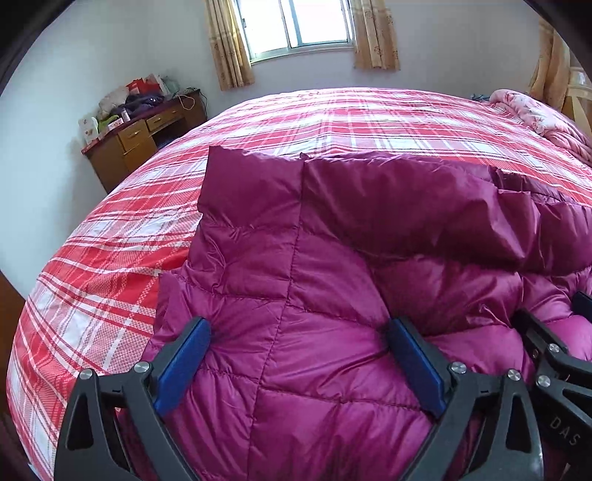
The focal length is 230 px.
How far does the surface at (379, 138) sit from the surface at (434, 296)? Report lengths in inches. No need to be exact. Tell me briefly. distance from the surface at (434, 296) to the surface at (379, 138) is roughly 12 inches
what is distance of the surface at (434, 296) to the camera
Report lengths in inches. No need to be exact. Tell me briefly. The depth of the surface at (434, 296) is 4 inches.
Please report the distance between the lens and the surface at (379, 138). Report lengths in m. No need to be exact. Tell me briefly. The estimated depth of the surface at (379, 138) from the camera is 0.32 metres.
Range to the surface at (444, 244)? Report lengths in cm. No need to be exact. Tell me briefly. Looking through the camera, the surface at (444, 244) is about 9 centimetres away.
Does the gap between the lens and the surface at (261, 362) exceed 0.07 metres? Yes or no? yes
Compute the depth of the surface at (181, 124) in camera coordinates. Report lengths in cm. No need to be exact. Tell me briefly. The surface at (181, 124) has a depth from the camera of 172 centimetres.
